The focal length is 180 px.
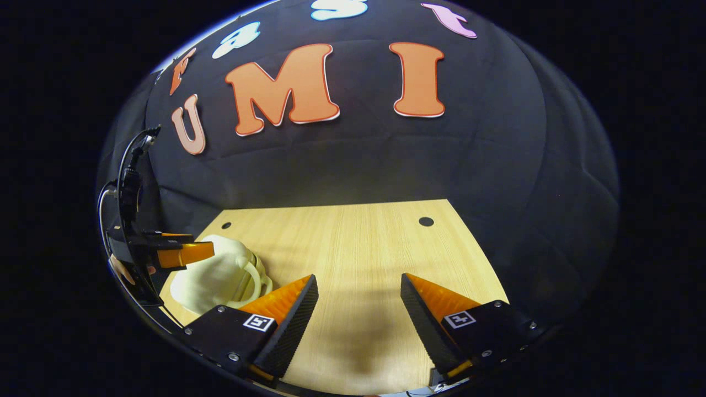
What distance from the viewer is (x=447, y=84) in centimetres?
36.2

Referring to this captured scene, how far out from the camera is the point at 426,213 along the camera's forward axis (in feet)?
2.097

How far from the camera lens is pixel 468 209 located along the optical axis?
2.236ft

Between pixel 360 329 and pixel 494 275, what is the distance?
388 mm

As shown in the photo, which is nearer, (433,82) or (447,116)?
(433,82)

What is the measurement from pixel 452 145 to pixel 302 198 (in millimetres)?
627

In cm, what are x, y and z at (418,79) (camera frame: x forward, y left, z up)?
(36.5, -18.7, 40.5)

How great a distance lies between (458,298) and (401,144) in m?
0.539

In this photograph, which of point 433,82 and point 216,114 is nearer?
point 433,82

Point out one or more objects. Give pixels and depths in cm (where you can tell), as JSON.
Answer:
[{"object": "suitcase", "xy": [212, 275]}, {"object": "tabletop", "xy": [358, 242], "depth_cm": 55.2}]

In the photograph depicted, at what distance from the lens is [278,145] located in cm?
54.7

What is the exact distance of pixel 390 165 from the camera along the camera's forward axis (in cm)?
60.0

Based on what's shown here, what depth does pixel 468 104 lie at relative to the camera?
397mm

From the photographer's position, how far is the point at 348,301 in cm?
37.4

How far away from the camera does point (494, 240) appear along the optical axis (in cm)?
62.2

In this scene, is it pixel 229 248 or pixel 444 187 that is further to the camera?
pixel 444 187

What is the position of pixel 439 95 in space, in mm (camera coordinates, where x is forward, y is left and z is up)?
(396, -257, 368)

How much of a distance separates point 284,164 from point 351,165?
9.52 inches
